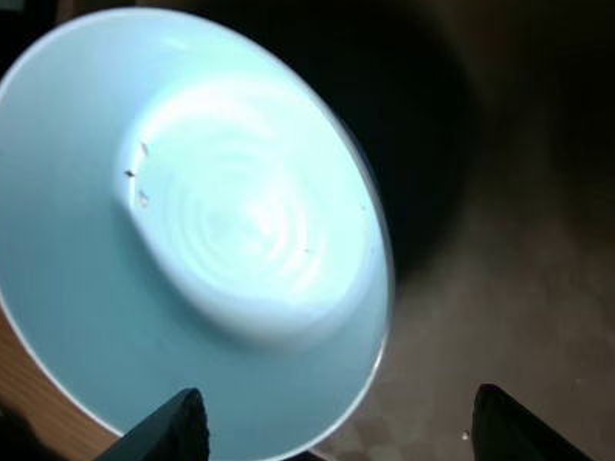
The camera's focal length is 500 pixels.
The light blue cup is on the left or the right of the end effector? Answer: Left
What advance is still needed to bring the fingertips level with the light blue cup? Give it in mm. Answer: 88 mm
In the gripper's own coordinates, how far up or down is the light blue cup from its approach axis? Give it in mm. Answer: Up: 1 mm
